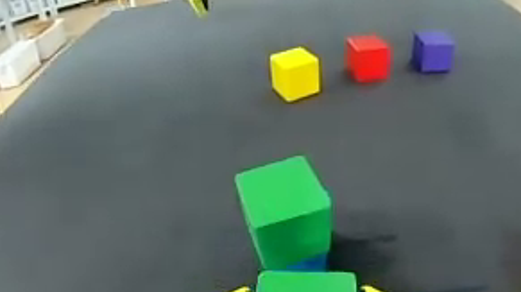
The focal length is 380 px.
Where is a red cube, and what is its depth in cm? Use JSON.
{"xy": [369, 56], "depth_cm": 31.4}
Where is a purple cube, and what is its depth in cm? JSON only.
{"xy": [434, 47], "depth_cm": 32.4}
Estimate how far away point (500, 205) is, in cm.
21.0
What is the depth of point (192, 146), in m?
0.263
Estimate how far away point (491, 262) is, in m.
0.179
